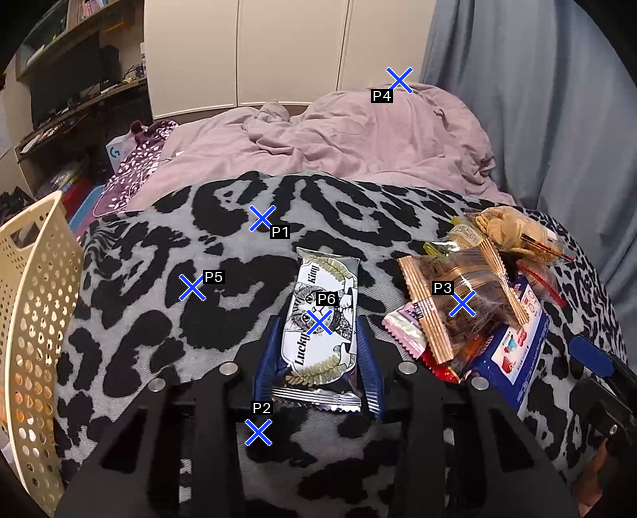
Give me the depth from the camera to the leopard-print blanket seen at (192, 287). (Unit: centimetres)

13.5 centimetres.

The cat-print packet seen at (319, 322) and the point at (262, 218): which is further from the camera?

The point at (262, 218) sits farther back.

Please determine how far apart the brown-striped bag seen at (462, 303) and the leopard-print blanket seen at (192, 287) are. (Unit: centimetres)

roughly 15.4 centimetres

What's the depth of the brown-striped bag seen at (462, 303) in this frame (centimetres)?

It's about 11.0 centimetres away.

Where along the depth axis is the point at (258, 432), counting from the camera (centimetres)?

It's 9.1 centimetres away.

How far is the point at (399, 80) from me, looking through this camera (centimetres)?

Around 86.5 centimetres.

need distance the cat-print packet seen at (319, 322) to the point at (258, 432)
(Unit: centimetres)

That's roughly 6.5 centimetres.

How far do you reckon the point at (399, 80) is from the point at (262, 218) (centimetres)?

114.4 centimetres or so.

